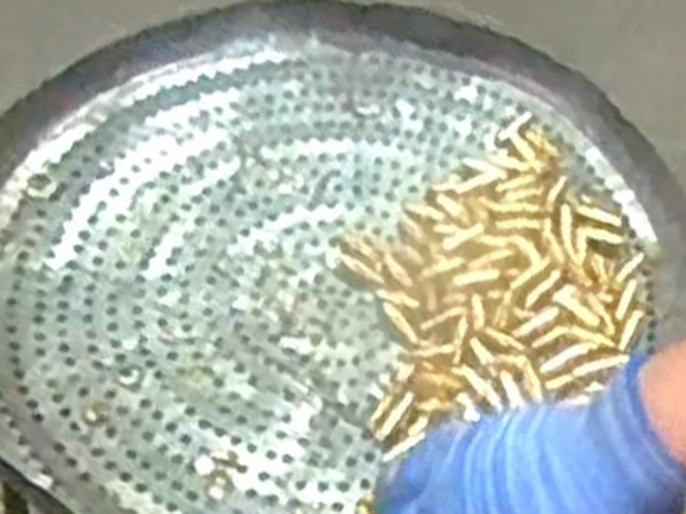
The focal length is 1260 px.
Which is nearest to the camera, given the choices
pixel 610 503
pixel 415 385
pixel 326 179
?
pixel 610 503

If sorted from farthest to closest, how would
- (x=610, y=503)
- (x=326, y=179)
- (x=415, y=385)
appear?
(x=326, y=179)
(x=415, y=385)
(x=610, y=503)

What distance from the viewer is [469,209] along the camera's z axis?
2.298 feet

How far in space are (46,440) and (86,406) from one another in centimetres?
2.7

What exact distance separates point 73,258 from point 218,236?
0.076 meters

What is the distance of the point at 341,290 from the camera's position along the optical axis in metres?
0.687

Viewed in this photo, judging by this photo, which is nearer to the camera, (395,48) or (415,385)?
(415,385)

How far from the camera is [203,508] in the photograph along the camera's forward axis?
23.60 inches

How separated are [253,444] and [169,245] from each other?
0.131 metres

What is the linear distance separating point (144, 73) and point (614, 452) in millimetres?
409

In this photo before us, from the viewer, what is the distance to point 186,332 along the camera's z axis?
668 mm

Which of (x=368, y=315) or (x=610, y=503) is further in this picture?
(x=368, y=315)

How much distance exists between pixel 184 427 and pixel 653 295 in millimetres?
257

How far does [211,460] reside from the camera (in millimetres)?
619

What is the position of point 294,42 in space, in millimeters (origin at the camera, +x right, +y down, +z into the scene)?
(-29, -131, 787)

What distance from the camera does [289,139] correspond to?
749mm

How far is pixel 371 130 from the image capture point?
75.3cm

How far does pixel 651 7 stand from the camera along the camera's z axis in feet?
5.962

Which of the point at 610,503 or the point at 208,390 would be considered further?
the point at 208,390

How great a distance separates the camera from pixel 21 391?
2.070 ft

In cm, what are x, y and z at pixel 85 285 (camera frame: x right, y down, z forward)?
(-13.3, 1.5, 68.2)

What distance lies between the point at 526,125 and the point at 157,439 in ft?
0.936

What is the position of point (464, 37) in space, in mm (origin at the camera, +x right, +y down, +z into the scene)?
(73, -133, 765)
